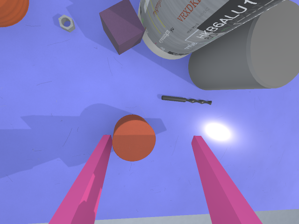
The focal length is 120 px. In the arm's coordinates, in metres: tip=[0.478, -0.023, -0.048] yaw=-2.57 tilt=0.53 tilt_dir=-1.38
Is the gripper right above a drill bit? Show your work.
Drill bit: pixel (184, 100)
Spot straight below the gripper: (149, 133)
Error right in the picture ≈ 0.037 m
Error up in the picture ≈ 0.038 m
Picture right, in the arm's axes = (cos(yaw), sin(yaw)) = (cos(-2.57), sin(-2.57)) = (-0.841, -0.541)
Picture up, in the arm's axes = (-sin(yaw), cos(yaw)) = (0.541, -0.841)
Move = error right · picture right + error up · picture up = 0.037 · (-0.841, -0.541) + 0.038 · (0.541, -0.841) = (-0.011, -0.052) m
Target = tip + move = (0.478, -0.023) + (-0.011, -0.052) = (0.467, -0.075) m
Distance to move = √((-0.011)² + (-0.052)²) = 0.053 m
Lined up (within 0.02 m)? 0.053 ≥ 0.02, so no
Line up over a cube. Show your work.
Cube: pixel (122, 26)
Spot straight below the gripper: (149, 133)
Error right in the picture ≈ -0.028 m
Error up in the picture ≈ 0.093 m
Picture right, in the arm's axes = (cos(yaw), sin(yaw)) = (cos(-2.57), sin(-2.57)) = (-0.841, -0.541)
Picture up, in the arm's axes = (-sin(yaw), cos(yaw)) = (0.541, -0.841)
Move = error right · picture right + error up · picture up = -0.028 · (-0.841, -0.541) + 0.093 · (0.541, -0.841) = (0.074, -0.063) m
Target = tip + move = (0.478, -0.023) + (0.074, -0.063) = (0.552, -0.086) m
Distance to move = √(0.074² + (-0.063)²) = 0.097 m
Lined up already (within 0.02 m)? 0.097 ≥ 0.02, so no
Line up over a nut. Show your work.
Nut: pixel (63, 20)
Spot straight below the gripper: (149, 133)
Error right in the picture ≈ -0.074 m
Error up in the picture ≈ 0.102 m
Picture right, in the arm's axes = (cos(yaw), sin(yaw)) = (cos(-2.57), sin(-2.57)) = (-0.841, -0.541)
Picture up, in the arm's axes = (-sin(yaw), cos(yaw)) = (0.541, -0.841)
Move = error right · picture right + error up · picture up = -0.074 · (-0.841, -0.541) + 0.102 · (0.541, -0.841) = (0.117, -0.046) m
Target = tip + move = (0.478, -0.023) + (0.117, -0.046) = (0.595, -0.069) m
Distance to move = √(0.117² + (-0.046)²) = 0.126 m
Lined up already (within 0.02 m)? 0.126 ≥ 0.02, so no
